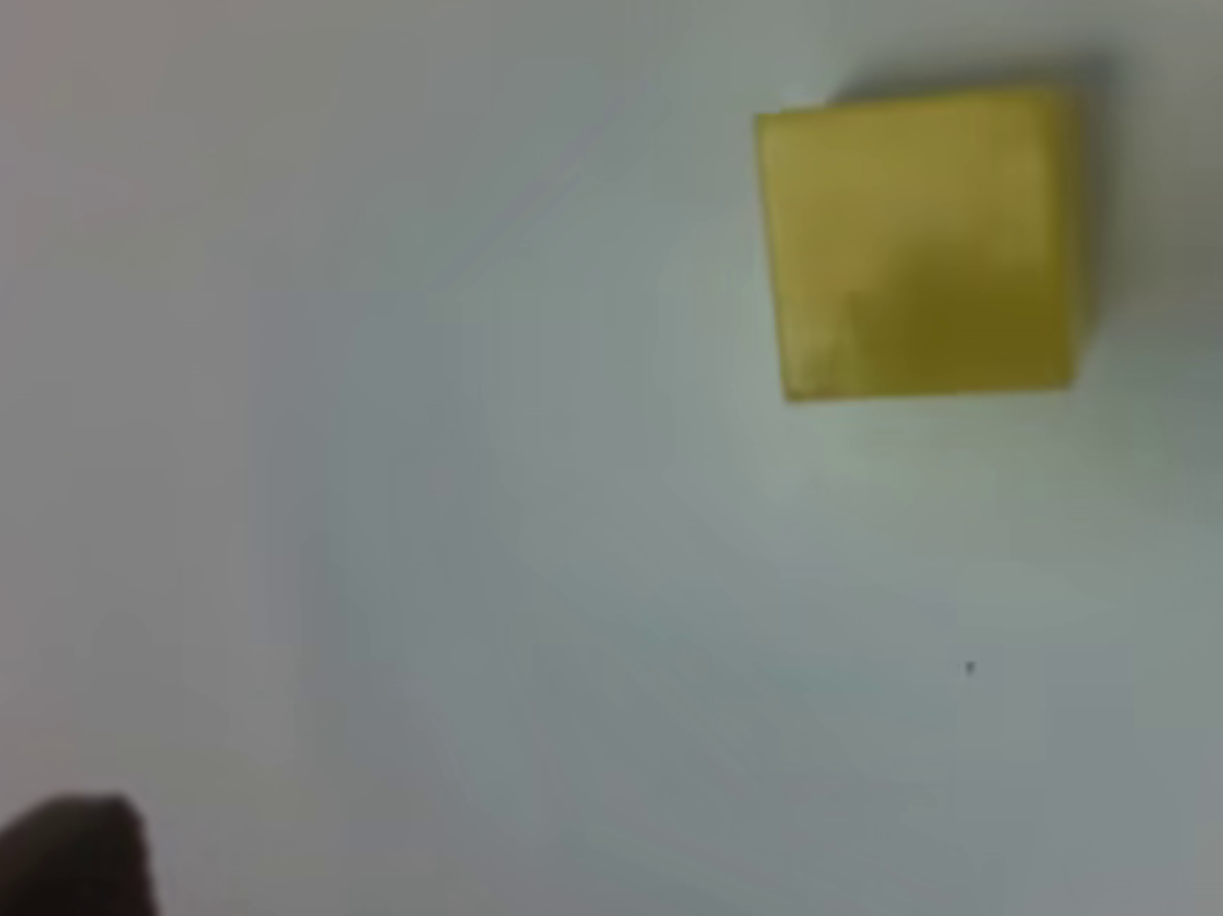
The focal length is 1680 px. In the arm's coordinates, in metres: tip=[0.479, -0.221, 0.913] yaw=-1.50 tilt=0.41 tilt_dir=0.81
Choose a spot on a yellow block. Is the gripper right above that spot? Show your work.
Yellow block: at (922, 244)
Spot straight below the gripper: (1047, 508)
Error right in the picture ≈ -0.014 m
Error up in the picture ≈ 0.044 m
Picture right, in the arm's axes = (cos(yaw), sin(yaw)) = (cos(-1.50), sin(-1.50)) = (0.071, -0.997)
Picture up, in the arm's axes = (-sin(yaw), cos(yaw)) = (0.997, 0.071)
Move = error right × picture right + error up × picture up = -0.014 × (0.071, -0.997) + 0.044 × (0.997, 0.071) = (0.043, 0.017) m
Target = tip + move = (0.479, -0.221) + (0.043, 0.017) = (0.522, -0.204) m
Length of the move = √(0.043² + 0.017²) = 0.046 m
Lined up (within 0.02 m)? 0.046 ≥ 0.02, so no
